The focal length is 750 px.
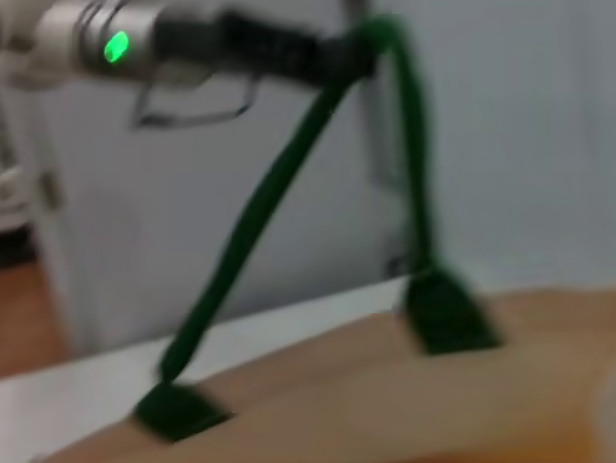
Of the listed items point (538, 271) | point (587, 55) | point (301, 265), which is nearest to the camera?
point (587, 55)

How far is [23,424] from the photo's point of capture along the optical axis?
677mm

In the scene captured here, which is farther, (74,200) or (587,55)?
(74,200)

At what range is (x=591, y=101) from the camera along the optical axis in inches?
22.31

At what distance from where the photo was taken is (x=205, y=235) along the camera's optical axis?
0.828 meters

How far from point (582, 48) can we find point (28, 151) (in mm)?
515

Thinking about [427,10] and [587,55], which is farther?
[427,10]

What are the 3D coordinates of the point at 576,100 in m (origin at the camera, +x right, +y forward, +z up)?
(0.207, 0.582, 0.101)

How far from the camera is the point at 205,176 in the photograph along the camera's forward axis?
0.812 metres

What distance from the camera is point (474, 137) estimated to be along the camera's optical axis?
0.735m

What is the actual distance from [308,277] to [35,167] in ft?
1.060

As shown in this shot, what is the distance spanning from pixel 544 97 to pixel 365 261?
345 millimetres

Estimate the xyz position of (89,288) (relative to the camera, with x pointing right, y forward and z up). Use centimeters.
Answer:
(-23.0, 80.3, -6.1)

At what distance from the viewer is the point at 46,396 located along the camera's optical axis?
72.2cm

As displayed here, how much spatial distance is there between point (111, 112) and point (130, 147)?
3.9 centimetres

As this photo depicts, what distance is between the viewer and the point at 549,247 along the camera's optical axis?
0.673m

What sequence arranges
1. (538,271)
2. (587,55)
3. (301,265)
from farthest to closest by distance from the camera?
(301,265) > (538,271) > (587,55)

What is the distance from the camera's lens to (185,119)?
0.788 metres

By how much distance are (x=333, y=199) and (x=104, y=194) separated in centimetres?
25.6

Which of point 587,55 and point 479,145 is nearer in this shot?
point 587,55

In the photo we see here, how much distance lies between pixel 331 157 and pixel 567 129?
1.031 feet

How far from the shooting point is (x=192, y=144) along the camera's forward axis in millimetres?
799

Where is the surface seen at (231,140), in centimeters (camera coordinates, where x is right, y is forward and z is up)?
(-8.2, 81.1, 9.8)
